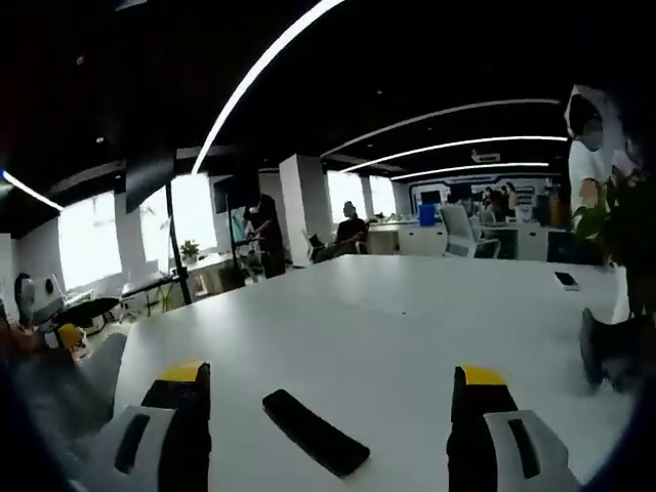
Depth of point <293, 362> from the viewer?
=> 1.1 feet
Between point <466, 185> and point <197, 223>, what's the distance?
=> 19.6 feet
Not the pixel distance, the real one: how far is point <450, 208> from point <196, 156>?
=> 12.5 feet
distance from camera to point <450, 208>?
=> 5.6 feet
